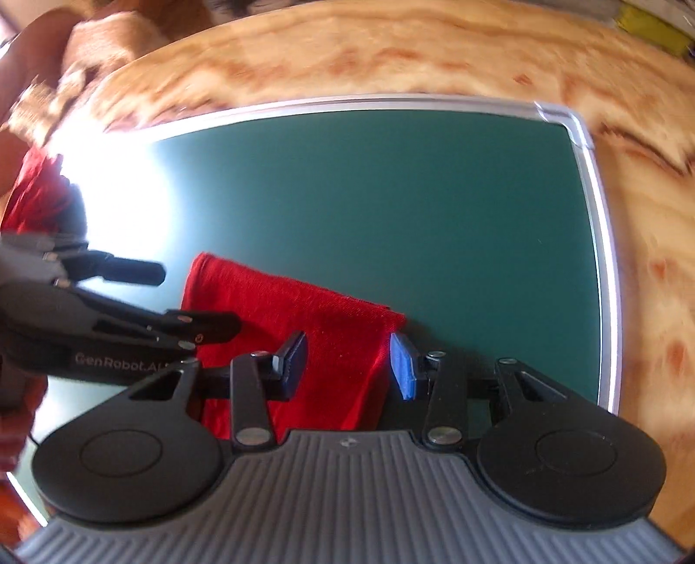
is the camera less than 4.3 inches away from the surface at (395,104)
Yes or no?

no

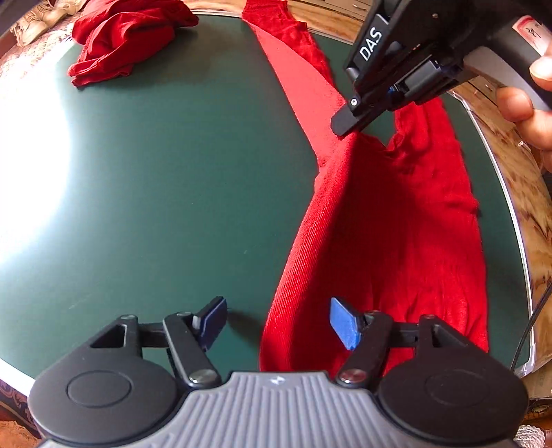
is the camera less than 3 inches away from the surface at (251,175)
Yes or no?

no

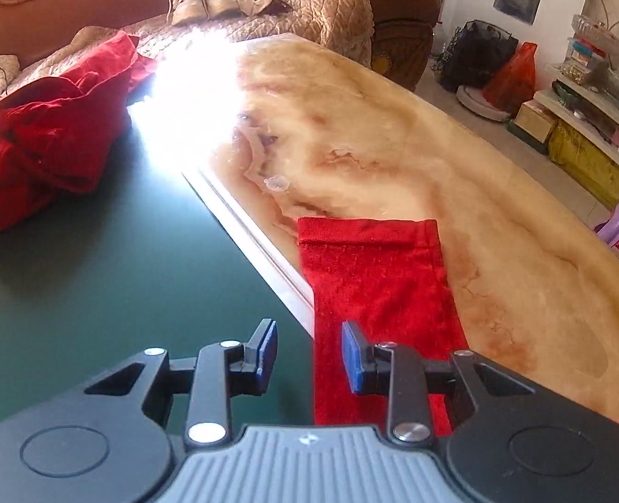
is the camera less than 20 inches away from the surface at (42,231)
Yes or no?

yes

